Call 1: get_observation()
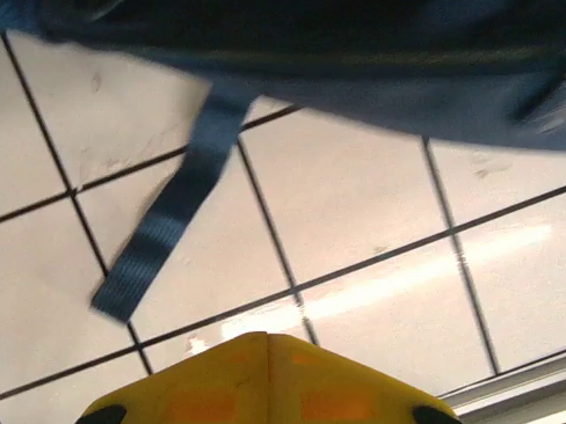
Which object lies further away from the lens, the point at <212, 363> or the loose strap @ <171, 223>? loose strap @ <171, 223>
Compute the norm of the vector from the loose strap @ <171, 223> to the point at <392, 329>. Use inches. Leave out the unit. 5.8
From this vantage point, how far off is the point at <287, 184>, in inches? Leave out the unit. 10.4
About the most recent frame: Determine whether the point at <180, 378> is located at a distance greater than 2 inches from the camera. Yes
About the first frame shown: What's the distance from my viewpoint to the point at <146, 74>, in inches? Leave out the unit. 9.6
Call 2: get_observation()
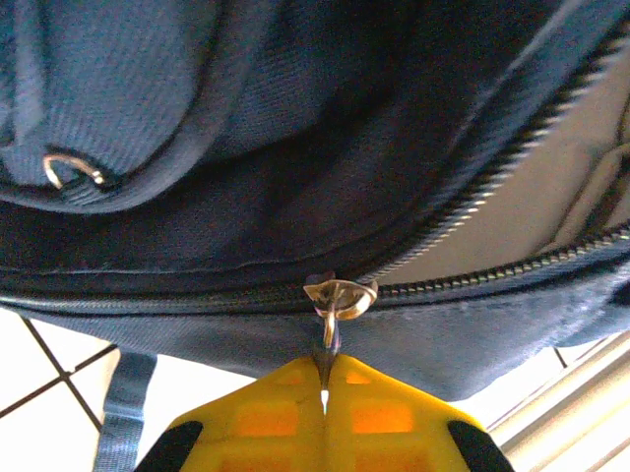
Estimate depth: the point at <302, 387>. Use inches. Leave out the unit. 3.0
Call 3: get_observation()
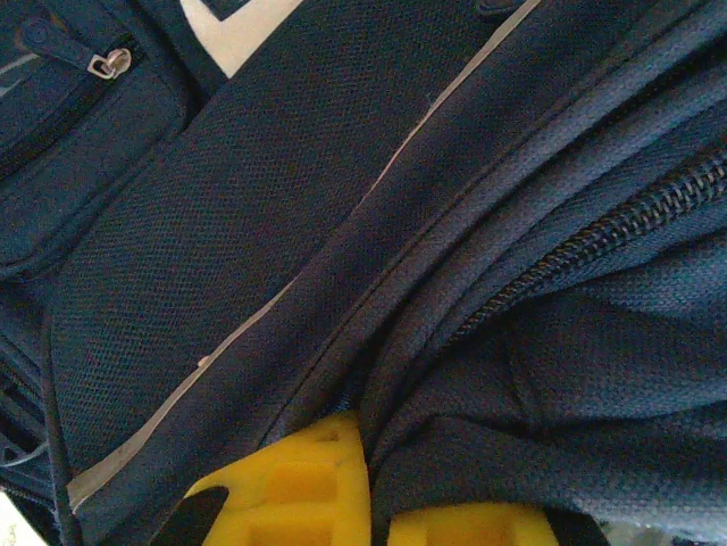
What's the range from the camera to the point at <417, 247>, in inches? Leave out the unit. 3.1
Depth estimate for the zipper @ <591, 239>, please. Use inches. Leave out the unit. 2.8
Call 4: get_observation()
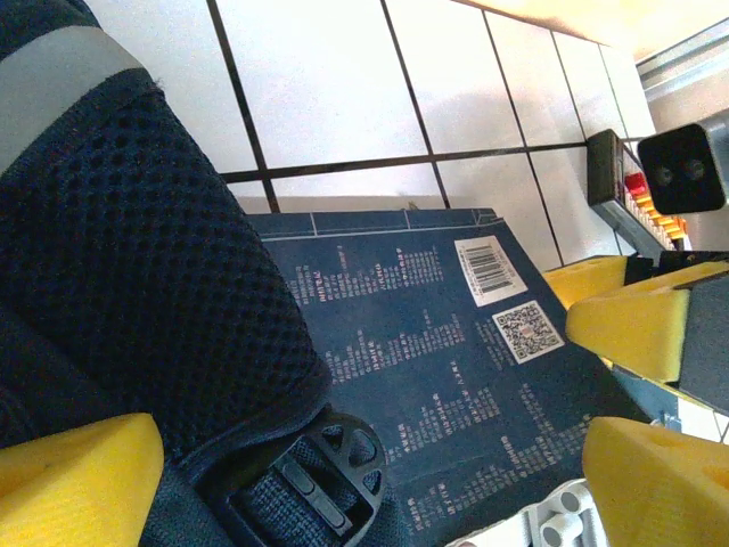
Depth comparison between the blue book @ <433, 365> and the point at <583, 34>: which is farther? point at <583, 34>
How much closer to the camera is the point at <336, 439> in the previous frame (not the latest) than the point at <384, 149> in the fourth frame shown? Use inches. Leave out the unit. 4.8
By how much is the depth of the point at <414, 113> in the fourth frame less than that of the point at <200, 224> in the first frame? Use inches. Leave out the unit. 1.7
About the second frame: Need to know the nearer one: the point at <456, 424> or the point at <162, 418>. point at <456, 424>
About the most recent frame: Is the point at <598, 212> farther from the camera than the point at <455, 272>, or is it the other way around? point at <598, 212>
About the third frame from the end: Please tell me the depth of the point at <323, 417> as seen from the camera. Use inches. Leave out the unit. 2.6
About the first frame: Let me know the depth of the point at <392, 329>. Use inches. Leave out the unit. 11.3
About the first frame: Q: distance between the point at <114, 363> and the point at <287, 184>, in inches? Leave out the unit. 5.9
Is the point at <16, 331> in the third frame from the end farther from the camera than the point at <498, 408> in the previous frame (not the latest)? Yes
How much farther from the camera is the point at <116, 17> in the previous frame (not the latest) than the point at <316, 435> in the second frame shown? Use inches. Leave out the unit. 4.9
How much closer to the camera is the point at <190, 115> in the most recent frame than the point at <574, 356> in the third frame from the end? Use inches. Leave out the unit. 6.2
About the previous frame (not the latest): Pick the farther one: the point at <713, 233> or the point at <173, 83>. point at <173, 83>
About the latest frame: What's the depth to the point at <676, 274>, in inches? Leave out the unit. 6.7
